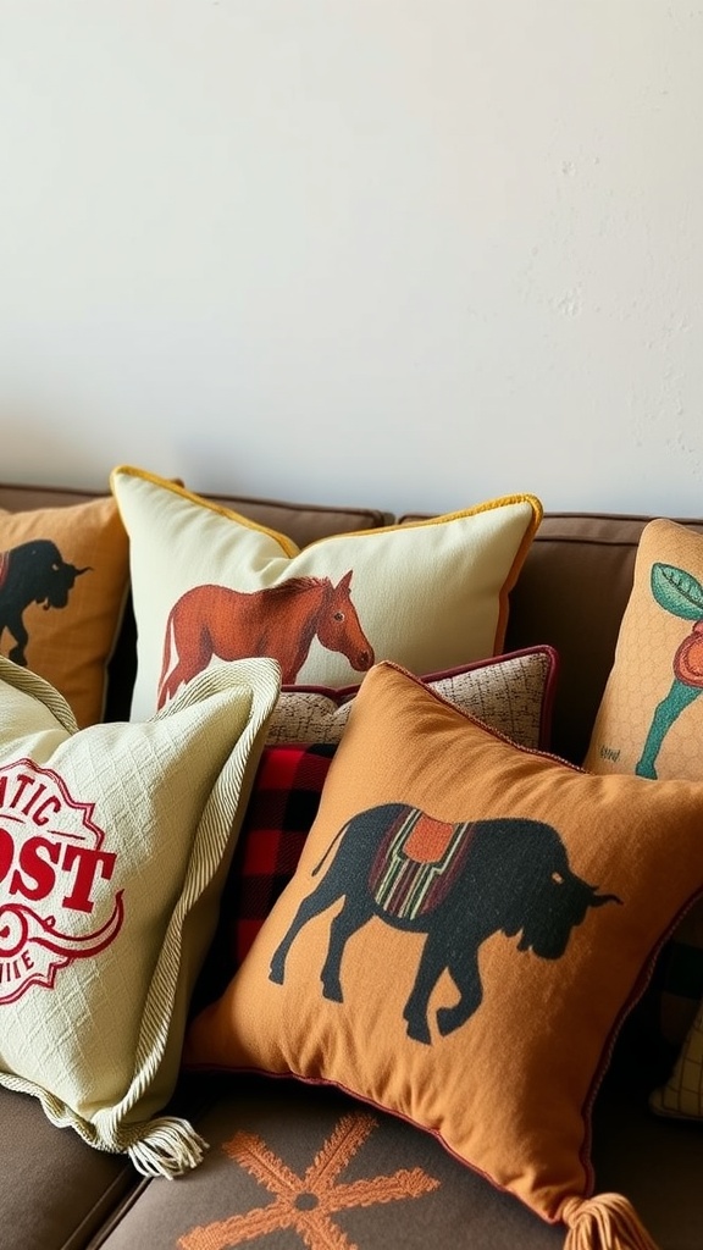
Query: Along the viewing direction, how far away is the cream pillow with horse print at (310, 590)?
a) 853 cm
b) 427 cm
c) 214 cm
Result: c
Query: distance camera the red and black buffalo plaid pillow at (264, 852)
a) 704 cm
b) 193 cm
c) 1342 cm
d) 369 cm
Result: b
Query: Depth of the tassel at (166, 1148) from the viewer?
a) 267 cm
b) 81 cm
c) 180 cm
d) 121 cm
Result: c
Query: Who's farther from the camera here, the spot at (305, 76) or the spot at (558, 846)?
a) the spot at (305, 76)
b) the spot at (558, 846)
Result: a
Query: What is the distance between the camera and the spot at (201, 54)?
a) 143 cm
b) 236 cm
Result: b
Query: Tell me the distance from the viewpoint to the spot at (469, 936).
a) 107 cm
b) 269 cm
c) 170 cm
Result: c
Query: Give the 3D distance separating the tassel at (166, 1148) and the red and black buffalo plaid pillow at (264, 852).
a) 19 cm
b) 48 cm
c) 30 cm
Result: c
